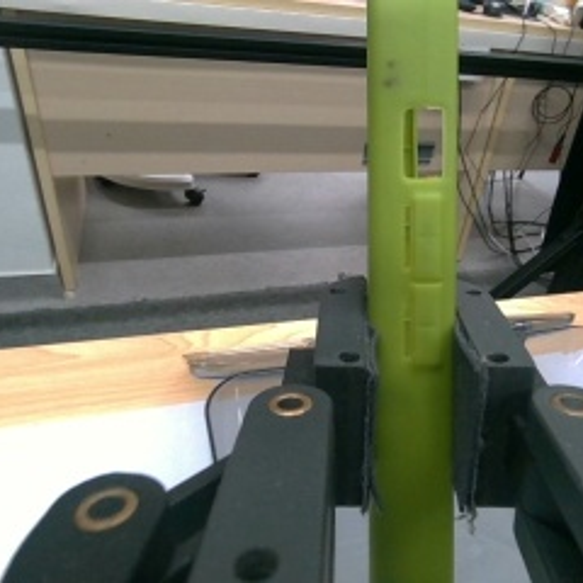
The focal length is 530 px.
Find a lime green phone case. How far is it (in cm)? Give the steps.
Location: (414, 317)
Edges: (368, 291), (455, 291)
Apparent size = 455 - 368 = 87 px
Actual size ≈ 1.5 cm
Depth = focal length · actual size / apparent size = 530 · 1.5 / 87 = 9.1 cm
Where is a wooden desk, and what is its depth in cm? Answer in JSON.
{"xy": [197, 110], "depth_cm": 125.4}
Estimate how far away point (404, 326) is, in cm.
9.0
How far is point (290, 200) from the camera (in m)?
2.025
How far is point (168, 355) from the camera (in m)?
0.404
